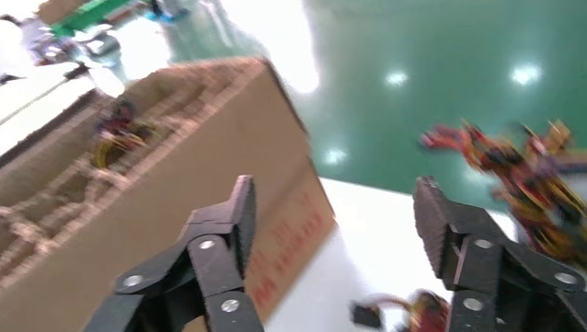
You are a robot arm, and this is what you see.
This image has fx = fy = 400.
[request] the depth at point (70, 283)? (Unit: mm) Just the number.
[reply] 328
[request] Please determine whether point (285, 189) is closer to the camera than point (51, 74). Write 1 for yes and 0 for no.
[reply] 1
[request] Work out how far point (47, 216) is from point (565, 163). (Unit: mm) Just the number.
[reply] 518
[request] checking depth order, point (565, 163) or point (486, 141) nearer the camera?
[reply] point (565, 163)
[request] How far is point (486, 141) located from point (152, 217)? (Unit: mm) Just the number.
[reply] 321
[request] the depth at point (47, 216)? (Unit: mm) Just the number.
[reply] 464
